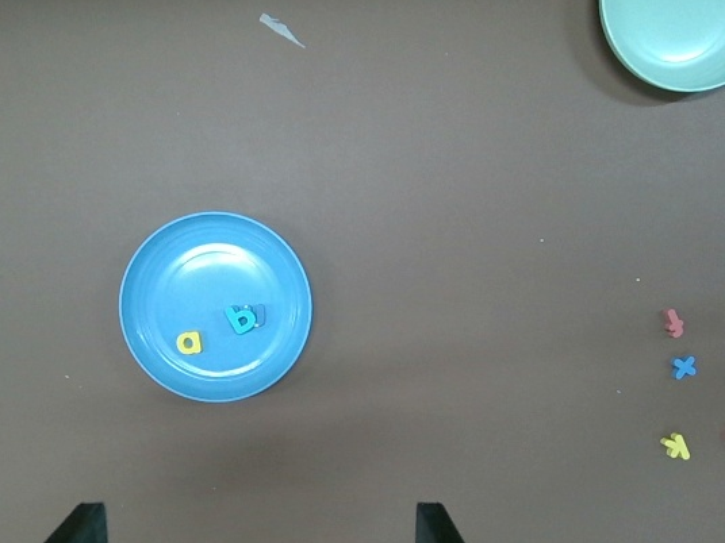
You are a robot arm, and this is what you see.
(1) fingers to the blue plate near [214, 262] how far
Solution: about 411 mm
